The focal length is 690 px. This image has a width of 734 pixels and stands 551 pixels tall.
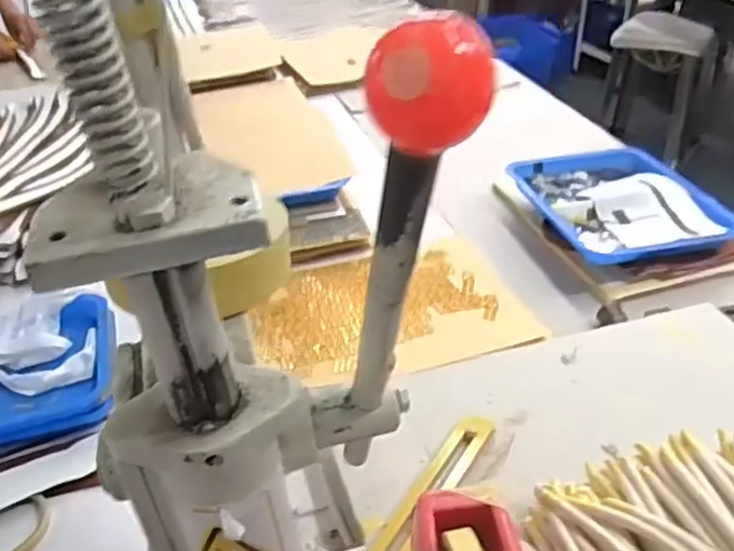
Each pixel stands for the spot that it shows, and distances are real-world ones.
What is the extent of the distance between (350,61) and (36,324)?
989mm

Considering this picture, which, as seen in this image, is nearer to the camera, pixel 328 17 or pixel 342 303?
pixel 342 303

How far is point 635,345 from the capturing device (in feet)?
2.35

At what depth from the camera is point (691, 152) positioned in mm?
2470

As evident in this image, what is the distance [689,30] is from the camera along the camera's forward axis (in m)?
2.34

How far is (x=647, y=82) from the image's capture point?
2625mm

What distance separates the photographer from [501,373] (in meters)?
0.69

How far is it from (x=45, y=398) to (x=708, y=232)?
31.65 inches

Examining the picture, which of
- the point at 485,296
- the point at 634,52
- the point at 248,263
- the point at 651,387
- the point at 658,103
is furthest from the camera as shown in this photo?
the point at 658,103

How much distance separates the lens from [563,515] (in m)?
0.51

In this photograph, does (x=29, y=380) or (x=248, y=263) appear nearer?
(x=248, y=263)

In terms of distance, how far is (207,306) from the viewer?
0.880 feet

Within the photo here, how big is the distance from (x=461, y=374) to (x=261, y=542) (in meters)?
0.40

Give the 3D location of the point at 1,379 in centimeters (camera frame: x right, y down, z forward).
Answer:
(-41.6, 12.0, 75.6)

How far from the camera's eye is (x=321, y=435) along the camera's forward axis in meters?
0.37

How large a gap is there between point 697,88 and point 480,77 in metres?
2.49

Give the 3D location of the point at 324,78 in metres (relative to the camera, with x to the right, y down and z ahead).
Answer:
(-0.095, -0.405, 1.530)

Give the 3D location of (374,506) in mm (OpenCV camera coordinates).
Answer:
(5, 197, 569)

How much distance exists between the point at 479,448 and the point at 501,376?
3.90 inches

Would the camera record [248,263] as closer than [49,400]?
Yes

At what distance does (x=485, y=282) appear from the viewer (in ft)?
3.01

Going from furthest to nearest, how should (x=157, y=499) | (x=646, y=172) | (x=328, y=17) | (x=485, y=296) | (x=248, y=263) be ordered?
(x=328, y=17), (x=646, y=172), (x=485, y=296), (x=248, y=263), (x=157, y=499)

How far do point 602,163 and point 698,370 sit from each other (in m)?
0.47
